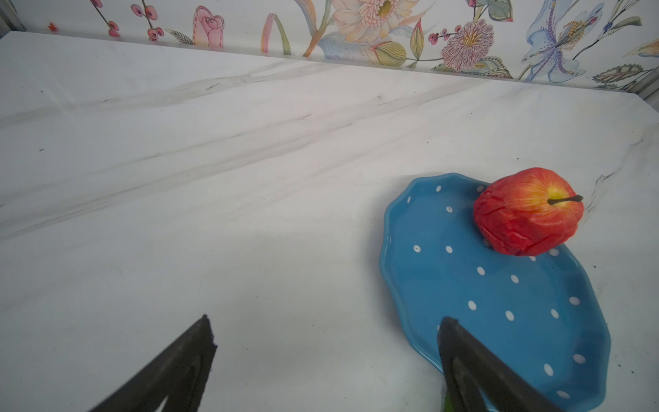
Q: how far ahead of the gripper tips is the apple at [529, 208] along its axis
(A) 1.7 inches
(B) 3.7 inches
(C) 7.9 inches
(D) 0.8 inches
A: (B)
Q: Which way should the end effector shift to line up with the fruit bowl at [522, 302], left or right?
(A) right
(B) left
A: (A)
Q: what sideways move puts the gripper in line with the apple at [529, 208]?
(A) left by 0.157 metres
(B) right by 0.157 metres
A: (B)
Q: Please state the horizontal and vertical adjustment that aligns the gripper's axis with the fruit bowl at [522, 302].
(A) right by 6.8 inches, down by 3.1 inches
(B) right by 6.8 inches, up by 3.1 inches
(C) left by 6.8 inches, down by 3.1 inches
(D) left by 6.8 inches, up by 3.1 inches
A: (A)
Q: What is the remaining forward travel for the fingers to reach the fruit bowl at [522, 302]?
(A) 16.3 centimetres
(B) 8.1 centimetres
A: (B)
